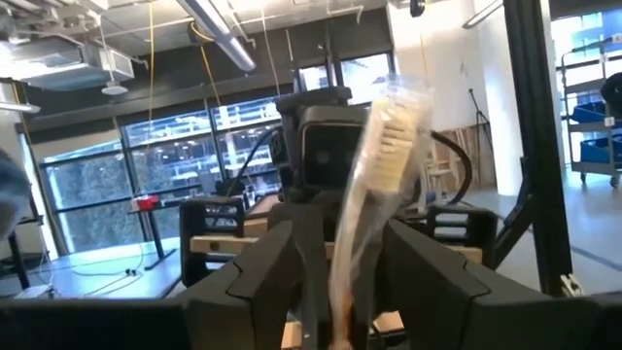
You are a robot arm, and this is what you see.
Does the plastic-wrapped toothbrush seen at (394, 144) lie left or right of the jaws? The plastic-wrapped toothbrush seen at (394, 144)? right.
